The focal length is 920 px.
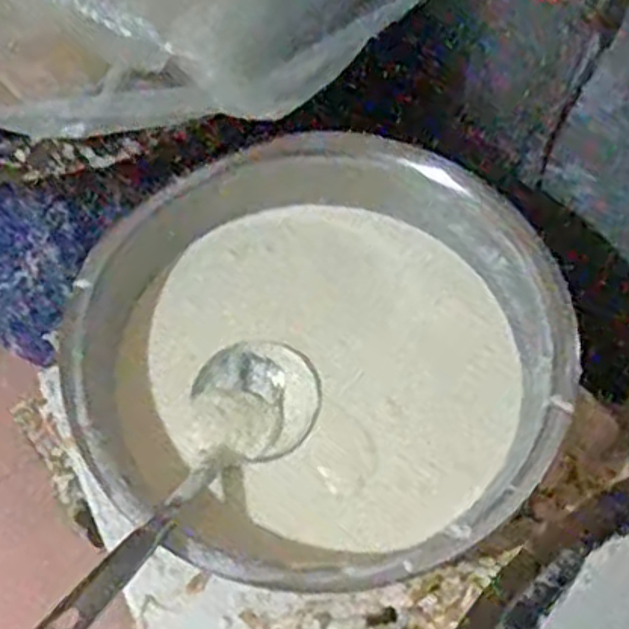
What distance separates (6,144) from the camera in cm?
72.3

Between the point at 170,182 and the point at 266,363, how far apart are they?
17.7cm

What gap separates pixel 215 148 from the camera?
801 mm

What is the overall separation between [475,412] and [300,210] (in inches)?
9.44

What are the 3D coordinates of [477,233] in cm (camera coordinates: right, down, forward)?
(14.4, -7.1, 82.1)

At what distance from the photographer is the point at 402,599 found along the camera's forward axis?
74.8cm

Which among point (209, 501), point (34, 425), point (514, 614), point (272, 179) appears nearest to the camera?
point (514, 614)

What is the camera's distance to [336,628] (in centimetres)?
72.8

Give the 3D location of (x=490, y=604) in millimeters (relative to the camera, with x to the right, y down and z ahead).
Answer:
(95, 155, 489)

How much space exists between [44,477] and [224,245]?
54.1 centimetres

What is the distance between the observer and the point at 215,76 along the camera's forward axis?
0.784m

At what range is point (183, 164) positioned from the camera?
0.794 meters

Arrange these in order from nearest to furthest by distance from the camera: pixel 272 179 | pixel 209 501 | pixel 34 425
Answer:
1. pixel 209 501
2. pixel 272 179
3. pixel 34 425

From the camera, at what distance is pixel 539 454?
2.229 feet

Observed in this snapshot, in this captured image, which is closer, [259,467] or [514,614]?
[514,614]

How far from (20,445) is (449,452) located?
67.5 cm

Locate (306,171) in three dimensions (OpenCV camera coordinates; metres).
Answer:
(-0.008, -0.128, 0.826)

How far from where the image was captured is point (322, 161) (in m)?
0.825

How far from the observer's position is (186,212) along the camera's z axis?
2.642 feet

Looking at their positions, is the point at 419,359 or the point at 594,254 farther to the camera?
the point at 594,254

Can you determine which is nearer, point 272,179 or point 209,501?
point 209,501

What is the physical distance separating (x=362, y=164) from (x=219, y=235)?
0.465ft

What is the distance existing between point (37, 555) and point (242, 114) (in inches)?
26.89
